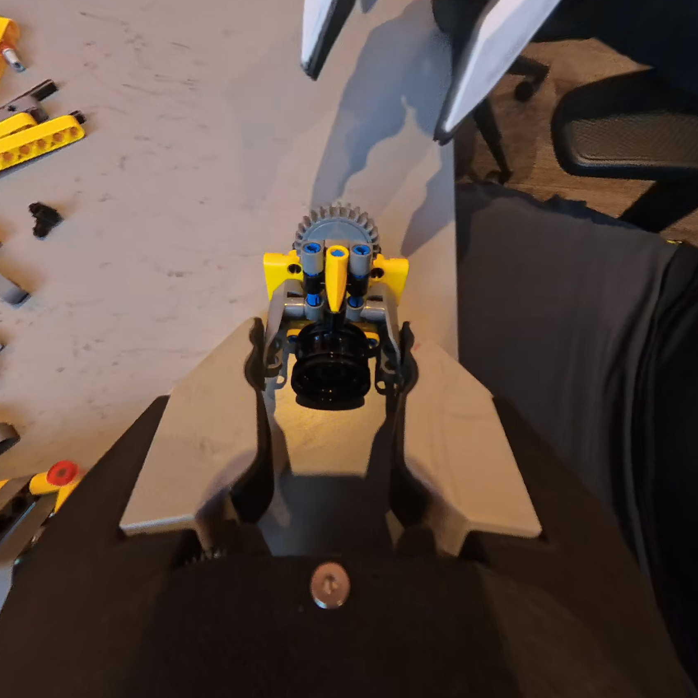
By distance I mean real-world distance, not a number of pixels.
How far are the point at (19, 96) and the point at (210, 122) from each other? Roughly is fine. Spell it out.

Ten centimetres

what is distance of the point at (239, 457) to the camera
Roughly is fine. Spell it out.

Seven centimetres

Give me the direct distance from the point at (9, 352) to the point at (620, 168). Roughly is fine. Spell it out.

Thirty-eight centimetres

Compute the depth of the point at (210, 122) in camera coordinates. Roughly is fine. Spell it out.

Eighteen centimetres

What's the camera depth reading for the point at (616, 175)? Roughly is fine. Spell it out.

Twenty-five centimetres

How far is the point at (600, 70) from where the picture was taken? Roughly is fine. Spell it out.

One hundred sixteen centimetres

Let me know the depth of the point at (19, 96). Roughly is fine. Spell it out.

Seventeen centimetres

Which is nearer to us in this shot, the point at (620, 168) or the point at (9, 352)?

The point at (9, 352)

